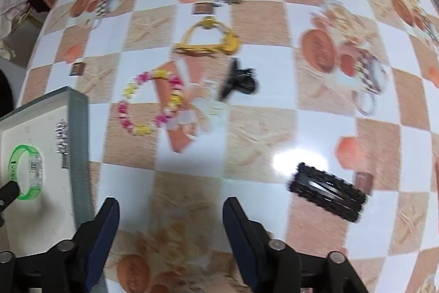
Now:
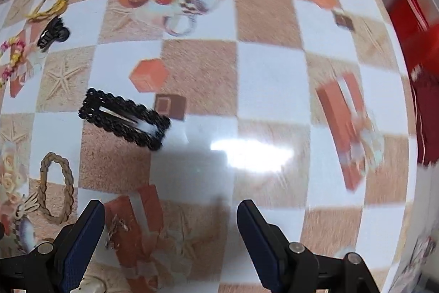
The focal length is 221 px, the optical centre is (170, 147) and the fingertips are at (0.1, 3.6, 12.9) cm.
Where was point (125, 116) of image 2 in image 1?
[336, 193]
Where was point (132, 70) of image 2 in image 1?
[335, 145]
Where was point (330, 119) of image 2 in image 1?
[438, 185]
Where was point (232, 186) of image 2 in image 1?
[390, 243]
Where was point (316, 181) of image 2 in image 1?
[427, 231]
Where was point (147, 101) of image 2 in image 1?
[349, 177]
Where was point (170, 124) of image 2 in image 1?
[365, 199]
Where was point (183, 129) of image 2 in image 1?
[370, 202]
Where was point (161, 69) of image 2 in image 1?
[357, 147]
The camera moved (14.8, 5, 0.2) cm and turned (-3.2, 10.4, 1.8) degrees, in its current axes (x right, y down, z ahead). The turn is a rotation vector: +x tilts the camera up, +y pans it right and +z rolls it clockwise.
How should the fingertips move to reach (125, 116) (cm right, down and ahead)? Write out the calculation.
Same point in image 1: (336, 193)
Lens distortion: too large to triangulate
Estimated depth ≈ 17.1 cm
Right of the camera = (x - centre x) × depth / focal length = (125 - 170) × 17.1 / 221 = -3.5 cm
Down from the camera = (y - centre y) × depth / focal length = (116 - 147) × 17.1 / 221 = -2.4 cm
From the fingertips = (right, down, depth) - fingertips = (-3.5, -2.4, 17.1) - (0.1, 3.6, 12.9) = (-3.6, -6.0, 4.2) cm
Is that point where the fingertips would close? no
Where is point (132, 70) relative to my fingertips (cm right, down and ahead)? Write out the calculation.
Same point in image 1: (335, 145)
Lens distortion: too large to triangulate
Estimated depth ≈ 17.5 cm
Right of the camera ≈ -3.2 cm
Down from the camera ≈ -6.4 cm
From the fingertips = (right, down, depth) - fingertips = (-3.2, -6.4, 17.5) - (0.1, 3.6, 12.9) = (-3.3, -10.0, 4.6) cm
Is that point where the fingertips would close? no
